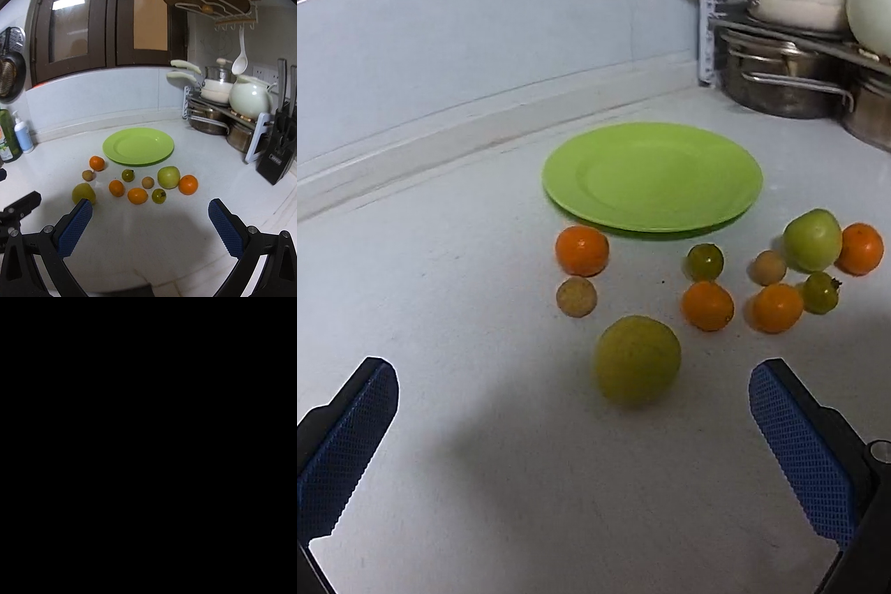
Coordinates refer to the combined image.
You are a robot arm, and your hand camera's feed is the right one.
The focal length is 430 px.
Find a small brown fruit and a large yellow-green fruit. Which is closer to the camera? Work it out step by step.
Small brown fruit: pixel (577, 297), depth ≈ 29.0 cm
Large yellow-green fruit: pixel (638, 361), depth ≈ 21.7 cm
Compare the depths: 21.7 < 29.0
Closer to the camera: large yellow-green fruit
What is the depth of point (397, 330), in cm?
30.1
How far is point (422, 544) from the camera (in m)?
0.173
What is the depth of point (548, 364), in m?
0.269
